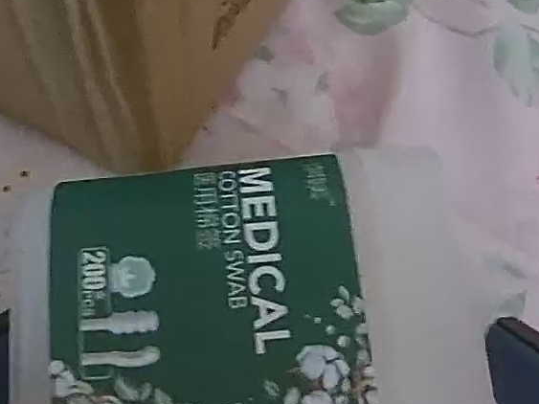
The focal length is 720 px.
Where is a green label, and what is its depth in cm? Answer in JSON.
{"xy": [207, 298], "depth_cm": 11.2}
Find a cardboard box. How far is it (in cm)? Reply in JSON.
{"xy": [106, 30], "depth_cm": 11.6}
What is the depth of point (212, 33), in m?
0.15
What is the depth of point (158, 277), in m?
0.11
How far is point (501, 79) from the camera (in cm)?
19.5
